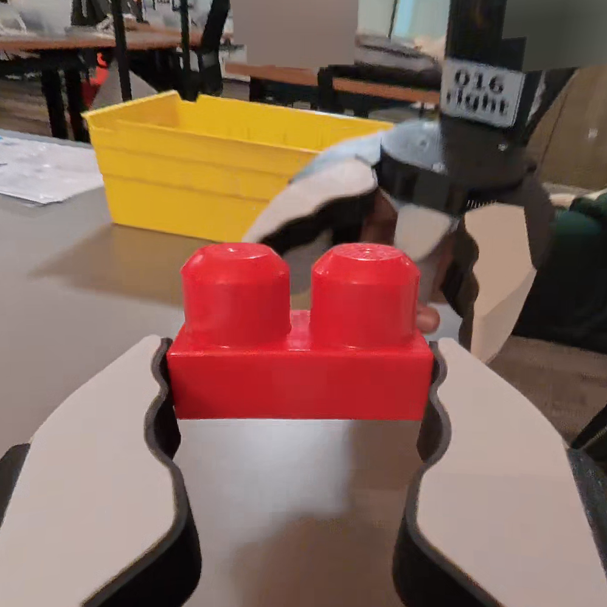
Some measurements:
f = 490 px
**Question:** Can you tell how far the yellow bin seen at 199,168 is from the camera in centimeters? Number only.
**Answer:** 47.3

**Question:** the spot at pixel 294,517 further than 48 cm from cam
Write 1 for yes and 0 for no.
**Answer:** 0

**Question:** Estimate the true distance between the spot at pixel 294,517 and the yellow bin seen at 199,168. Give it in centimeters. Number only.
**Answer:** 34.6

**Question:** Estimate how far the spot at pixel 152,292 lies from the red brick seen at 300,358 in the physical scene. Give it in centimeters. Number only.
**Answer:** 31.8

**Question:** the camera and the red brick seen at 300,358 more than 19 cm apart? Write 1 for yes and 0 for no.
**Answer:** 0

**Question:** What's the distance to the spot at pixel 263,371 from the camera position in centimeters? Number only.
**Answer:** 11.5

